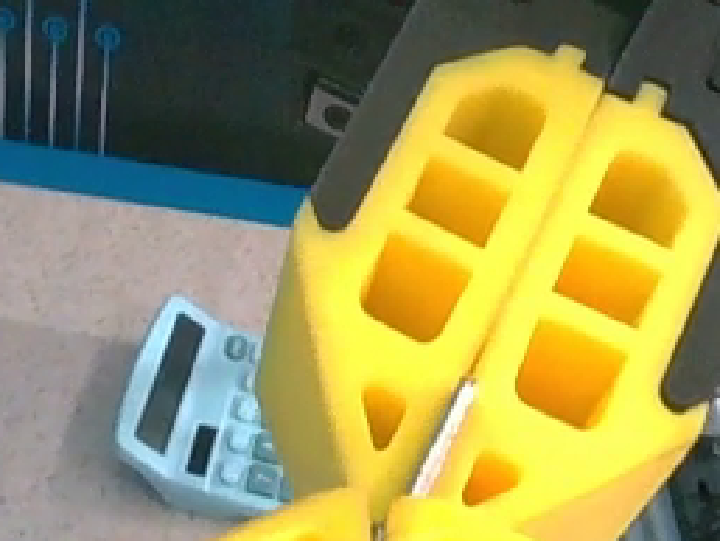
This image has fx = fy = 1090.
(1) how far is pixel (133, 340) from pixel (119, 46) in real life
(Unit: metres) Tell me briefly.
Solution: Estimated: 0.224 m.
(2) how far is pixel (452, 7) from pixel (701, 197) in real life
(Unit: metres) Tell me briefly.
Solution: Estimated: 0.039 m.
(3) how far is pixel (222, 93) from pixel (225, 525) in real life
(Unit: metres) Tell me briefly.
Solution: Estimated: 0.331 m.
(4) Looking at this photo, what's the depth of pixel (701, 197)? (Unit: metres) Tell me briefly.
Solution: About 0.128 m from the camera.
(5) Are the camera and pixel (452, 7) less than 0.11 m apart?
Solution: no
(6) For this image, determine the depth of pixel (169, 85). (Unit: metres) Answer in a sentence.
Solution: The depth is 0.765 m.
(7) How far back is pixel (222, 93) relative to pixel (133, 340), as seen by the camera? (Unit: metres) Tell me briefly.
Solution: Estimated 0.122 m.
(8) Is pixel (225, 525) or pixel (119, 46) the nearer one? Answer in a sentence.
Solution: Pixel (225, 525) is nearer.
